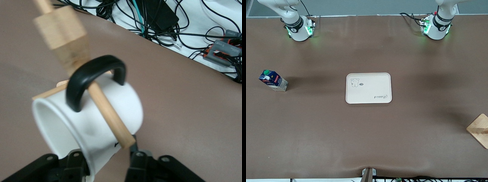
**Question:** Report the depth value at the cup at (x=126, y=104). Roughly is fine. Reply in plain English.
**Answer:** Looks like 0.14 meters.

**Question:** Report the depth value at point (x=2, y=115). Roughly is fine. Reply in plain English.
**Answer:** Looks like 0.39 meters.

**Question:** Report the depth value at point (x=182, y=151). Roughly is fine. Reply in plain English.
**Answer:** Looks like 0.43 meters.

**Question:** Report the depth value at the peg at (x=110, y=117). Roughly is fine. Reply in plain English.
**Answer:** Looks like 0.11 meters.

